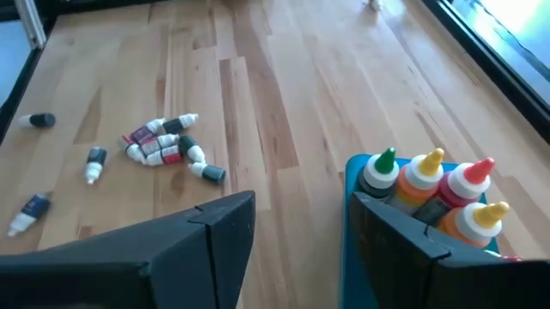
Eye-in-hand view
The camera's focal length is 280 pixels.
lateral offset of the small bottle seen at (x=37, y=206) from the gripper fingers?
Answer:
Around 29.9 centimeters left.
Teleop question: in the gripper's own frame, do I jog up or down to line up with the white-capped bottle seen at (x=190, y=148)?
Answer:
The gripper should go down.
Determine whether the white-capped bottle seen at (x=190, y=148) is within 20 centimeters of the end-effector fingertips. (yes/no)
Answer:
no
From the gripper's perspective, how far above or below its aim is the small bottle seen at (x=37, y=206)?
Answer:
A correction of 11.5 centimeters down.
